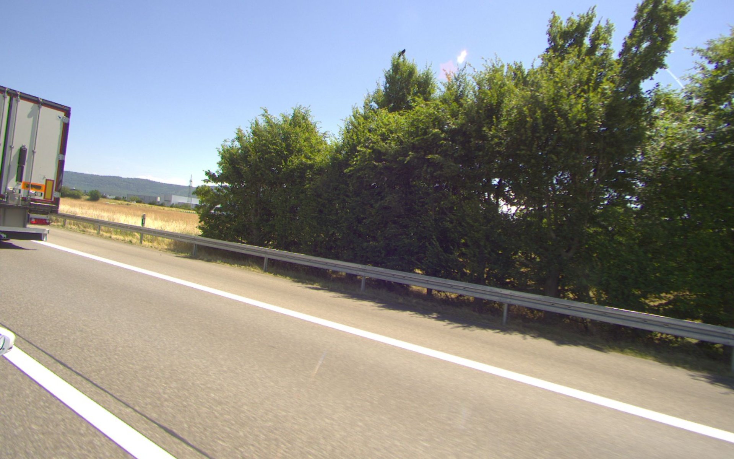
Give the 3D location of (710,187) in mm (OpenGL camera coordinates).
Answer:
(8296, 1217, -9170)

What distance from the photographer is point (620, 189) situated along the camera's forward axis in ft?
33.6

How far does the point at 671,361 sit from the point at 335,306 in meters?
6.46

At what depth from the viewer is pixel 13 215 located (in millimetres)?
9418

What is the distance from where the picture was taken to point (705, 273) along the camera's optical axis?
337 inches

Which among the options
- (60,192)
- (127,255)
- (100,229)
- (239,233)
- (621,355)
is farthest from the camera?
(100,229)

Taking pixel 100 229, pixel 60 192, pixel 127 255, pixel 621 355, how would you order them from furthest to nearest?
pixel 100 229
pixel 127 255
pixel 60 192
pixel 621 355

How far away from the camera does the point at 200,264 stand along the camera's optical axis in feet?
42.0

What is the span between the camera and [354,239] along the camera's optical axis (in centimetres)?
1323

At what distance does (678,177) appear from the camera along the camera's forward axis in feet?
30.2

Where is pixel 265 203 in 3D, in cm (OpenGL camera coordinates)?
(-444, 152, -1628)

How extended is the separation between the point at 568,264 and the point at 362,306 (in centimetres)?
552

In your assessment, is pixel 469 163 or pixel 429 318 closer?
pixel 429 318

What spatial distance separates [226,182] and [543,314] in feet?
43.9

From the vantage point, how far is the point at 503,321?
954cm

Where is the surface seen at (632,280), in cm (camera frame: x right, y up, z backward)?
(625, -93, -895)

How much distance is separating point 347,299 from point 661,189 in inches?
337

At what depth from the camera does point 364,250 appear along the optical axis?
521 inches

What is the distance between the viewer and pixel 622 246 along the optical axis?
923 centimetres

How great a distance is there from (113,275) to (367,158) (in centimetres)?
770

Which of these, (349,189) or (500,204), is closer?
(500,204)

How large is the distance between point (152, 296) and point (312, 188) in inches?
332

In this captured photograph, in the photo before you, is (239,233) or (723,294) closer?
(723,294)
